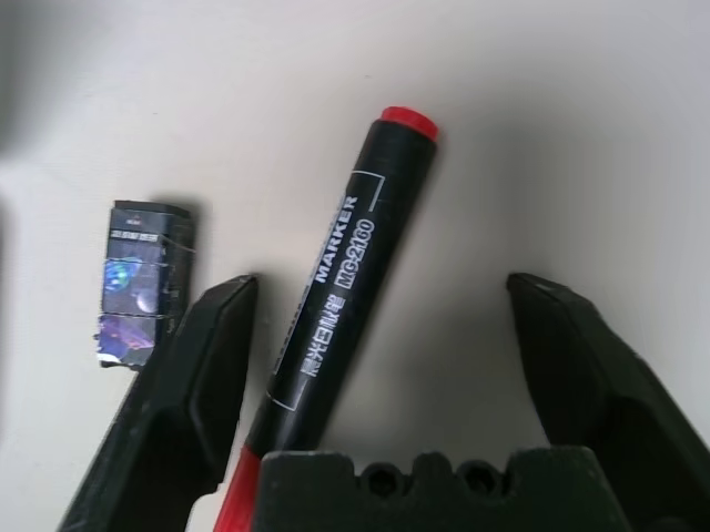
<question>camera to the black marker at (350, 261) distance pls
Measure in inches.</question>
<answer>~4.2 inches</answer>
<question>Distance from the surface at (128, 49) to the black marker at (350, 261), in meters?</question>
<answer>~0.085 meters</answer>
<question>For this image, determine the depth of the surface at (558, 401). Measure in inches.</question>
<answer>~3.7 inches</answer>
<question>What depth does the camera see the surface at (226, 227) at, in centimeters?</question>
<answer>~11.9 centimeters</answer>
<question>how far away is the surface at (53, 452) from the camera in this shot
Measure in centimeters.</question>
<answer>~12.1 centimeters</answer>
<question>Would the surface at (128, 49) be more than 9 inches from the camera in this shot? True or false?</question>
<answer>False</answer>
